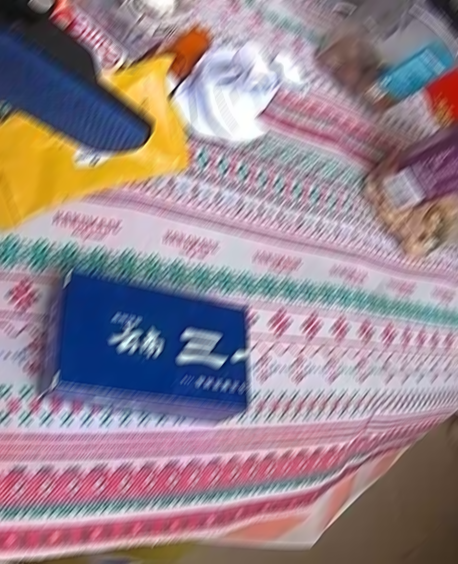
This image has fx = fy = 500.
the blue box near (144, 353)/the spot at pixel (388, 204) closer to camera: The blue box near (144, 353)
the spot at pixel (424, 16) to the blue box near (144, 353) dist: 392 mm
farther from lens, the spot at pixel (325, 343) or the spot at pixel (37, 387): The spot at pixel (325, 343)
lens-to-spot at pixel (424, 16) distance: 397 mm
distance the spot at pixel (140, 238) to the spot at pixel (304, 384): 151 mm
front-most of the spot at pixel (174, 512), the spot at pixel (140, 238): The spot at pixel (174, 512)
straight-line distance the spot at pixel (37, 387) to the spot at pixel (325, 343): 210 mm
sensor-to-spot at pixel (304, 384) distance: 344 mm
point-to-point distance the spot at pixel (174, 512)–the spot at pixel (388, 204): 329 mm
